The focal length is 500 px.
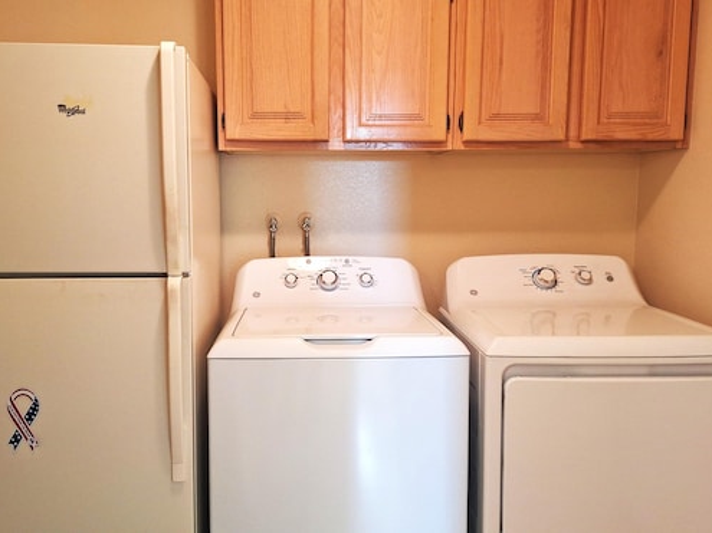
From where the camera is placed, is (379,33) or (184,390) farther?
(379,33)

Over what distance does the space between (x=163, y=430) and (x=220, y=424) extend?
15 cm

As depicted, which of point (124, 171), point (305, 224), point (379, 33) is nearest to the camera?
point (124, 171)

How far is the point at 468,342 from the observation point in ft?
4.80

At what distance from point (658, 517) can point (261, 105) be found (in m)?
1.59

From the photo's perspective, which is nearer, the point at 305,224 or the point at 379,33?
the point at 379,33

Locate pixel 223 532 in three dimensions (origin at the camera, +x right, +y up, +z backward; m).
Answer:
(-0.34, -0.68, -1.25)

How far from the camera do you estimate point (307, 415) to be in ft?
4.07

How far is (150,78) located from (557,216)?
1.57 metres

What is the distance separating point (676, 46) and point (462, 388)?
1.32 metres

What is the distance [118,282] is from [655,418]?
1.40 meters

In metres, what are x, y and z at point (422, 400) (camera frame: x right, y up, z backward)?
(0.16, -0.34, -1.27)

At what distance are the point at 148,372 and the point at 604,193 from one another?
1.78 m

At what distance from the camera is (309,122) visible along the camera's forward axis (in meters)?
1.56

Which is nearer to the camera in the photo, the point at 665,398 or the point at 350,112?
the point at 665,398

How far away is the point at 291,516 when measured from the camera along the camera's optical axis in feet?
4.12

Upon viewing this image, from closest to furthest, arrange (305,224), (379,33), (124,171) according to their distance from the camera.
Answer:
(124,171), (379,33), (305,224)

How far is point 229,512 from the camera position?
49.1 inches

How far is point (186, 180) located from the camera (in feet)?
4.02

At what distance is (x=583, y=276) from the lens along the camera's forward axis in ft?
6.02

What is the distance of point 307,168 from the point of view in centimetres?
190

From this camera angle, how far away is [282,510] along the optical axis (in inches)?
49.3

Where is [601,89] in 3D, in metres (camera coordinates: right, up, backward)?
(0.78, 0.56, -1.65)
